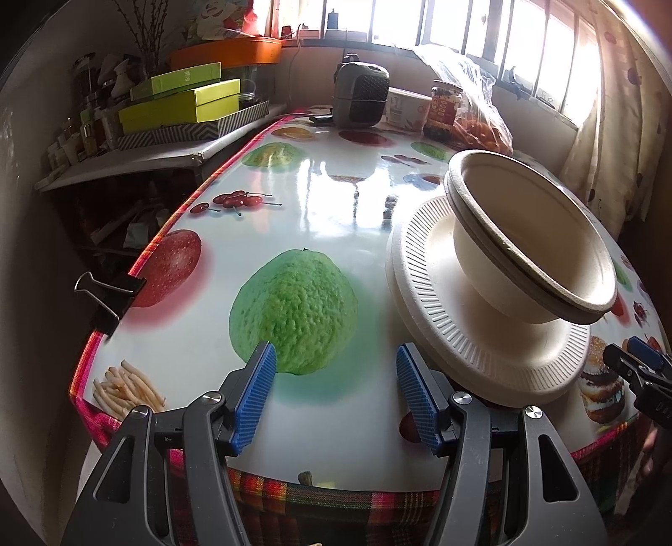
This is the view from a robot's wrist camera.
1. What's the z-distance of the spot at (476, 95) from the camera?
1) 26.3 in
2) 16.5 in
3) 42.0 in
2
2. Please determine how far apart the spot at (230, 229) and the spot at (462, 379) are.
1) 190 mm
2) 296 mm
1
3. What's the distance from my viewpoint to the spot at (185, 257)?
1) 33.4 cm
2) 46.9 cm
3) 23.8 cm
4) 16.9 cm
4
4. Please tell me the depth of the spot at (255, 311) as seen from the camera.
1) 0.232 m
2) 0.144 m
2
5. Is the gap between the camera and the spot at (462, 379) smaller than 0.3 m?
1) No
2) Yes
2
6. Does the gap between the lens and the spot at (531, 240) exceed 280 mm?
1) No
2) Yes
1
